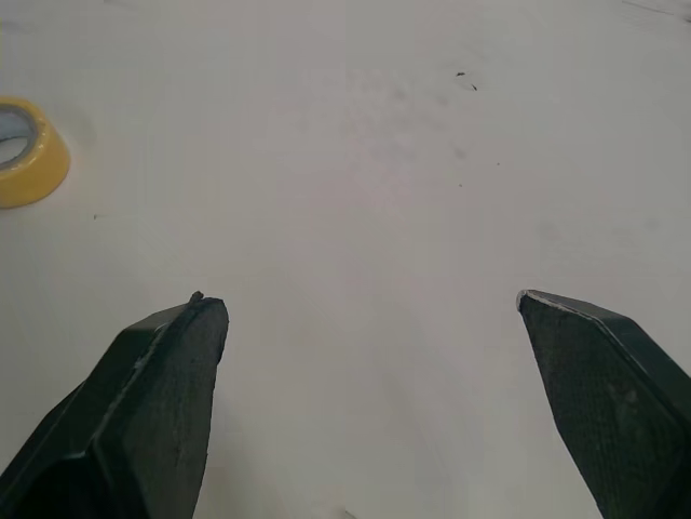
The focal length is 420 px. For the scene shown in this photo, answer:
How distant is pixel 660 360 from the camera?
0.207ft

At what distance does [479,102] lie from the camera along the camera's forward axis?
23.8cm

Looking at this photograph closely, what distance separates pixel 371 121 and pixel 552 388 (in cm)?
17.1

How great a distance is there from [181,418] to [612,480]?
2.81 inches

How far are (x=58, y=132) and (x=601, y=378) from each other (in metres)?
0.234

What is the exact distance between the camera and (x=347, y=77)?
0.772ft

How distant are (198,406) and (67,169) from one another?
158 mm

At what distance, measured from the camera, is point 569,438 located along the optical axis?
81mm

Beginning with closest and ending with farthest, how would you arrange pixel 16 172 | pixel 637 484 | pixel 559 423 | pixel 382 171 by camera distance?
pixel 637 484 < pixel 559 423 < pixel 16 172 < pixel 382 171

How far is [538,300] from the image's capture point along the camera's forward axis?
0.094m

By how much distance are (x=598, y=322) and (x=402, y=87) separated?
0.196m

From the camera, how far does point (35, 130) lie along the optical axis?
0.180 m

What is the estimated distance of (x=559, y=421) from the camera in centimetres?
8.4

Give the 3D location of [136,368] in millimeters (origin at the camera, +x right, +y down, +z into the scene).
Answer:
(-31, 16, 63)

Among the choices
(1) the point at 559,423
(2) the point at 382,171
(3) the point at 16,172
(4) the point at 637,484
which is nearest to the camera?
(4) the point at 637,484

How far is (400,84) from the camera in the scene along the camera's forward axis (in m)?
0.237

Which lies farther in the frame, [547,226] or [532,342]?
[547,226]

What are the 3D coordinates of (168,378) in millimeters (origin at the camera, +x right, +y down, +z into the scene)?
(-28, 19, 68)

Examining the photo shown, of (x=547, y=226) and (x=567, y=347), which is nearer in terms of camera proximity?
(x=567, y=347)

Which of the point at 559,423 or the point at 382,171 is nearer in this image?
the point at 559,423

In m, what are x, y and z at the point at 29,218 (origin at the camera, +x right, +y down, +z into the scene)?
(-0.134, -0.017, 0.182)

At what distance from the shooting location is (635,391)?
0.062m

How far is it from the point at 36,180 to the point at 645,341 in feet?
0.679
